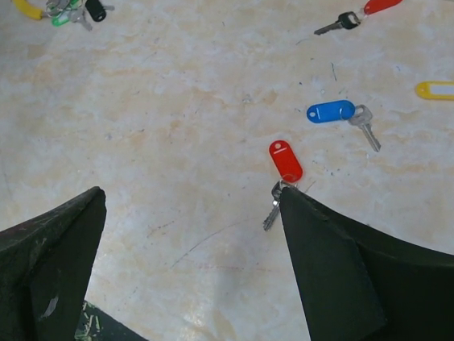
As viewed by the camera, the gripper fingers sit, relative to the blue key at pixel [340, 110], on the left.
Best lateral move for the gripper to clear the yellow key at pixel [429, 90]: left.
Left/right direction to push the red key at pixel [289, 168] to the yellow key at pixel [429, 90]: right.
